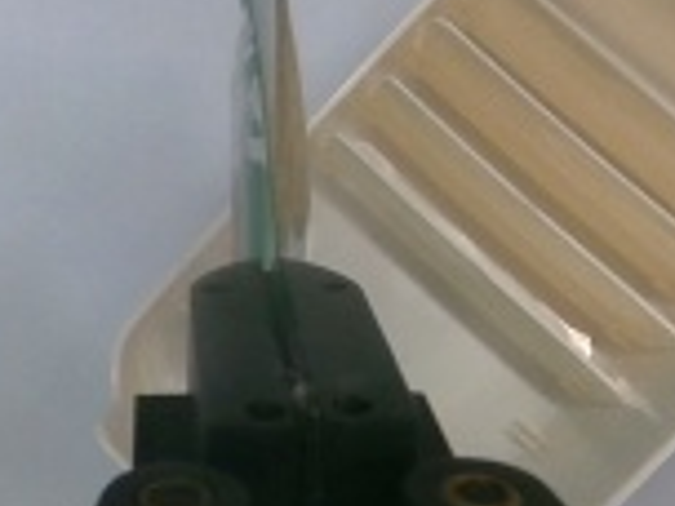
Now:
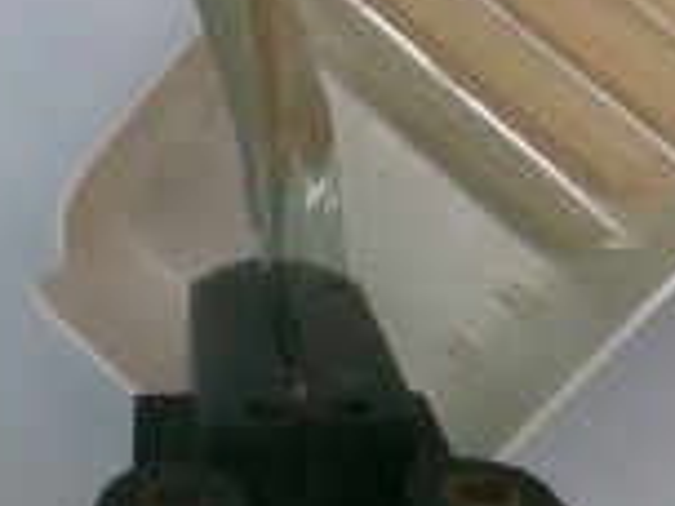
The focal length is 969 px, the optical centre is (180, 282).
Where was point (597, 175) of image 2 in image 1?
[597, 330]
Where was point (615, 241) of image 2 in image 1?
[616, 393]
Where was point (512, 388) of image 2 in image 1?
out of view
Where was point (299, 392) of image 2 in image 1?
on the gripper
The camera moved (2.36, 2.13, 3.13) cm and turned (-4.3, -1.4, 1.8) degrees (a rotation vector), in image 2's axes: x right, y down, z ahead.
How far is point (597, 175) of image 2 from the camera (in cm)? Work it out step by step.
Match in image 1: (597, 330)
Lens distortion: small
With the camera's turn undone = (597, 330) rotated by (4.3, 1.4, -1.8) degrees = (625, 244)
Parallax in y = 244 − 175 = 69 px
Pixels from centre = 244 − 282 = -38 px
Depth = (focal length × move down − pixels from centre × move ahead) / parallax = (969 × 2.13 − (-38) × 3.13) / 69 = (2063.97 − (-118.94)) / 69 = 2182.91 / 69 = 31.6 cm
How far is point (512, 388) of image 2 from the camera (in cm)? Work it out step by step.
Match in image 1: out of view, so can't triangulate
Estimated depth ≈ 28.5 cm
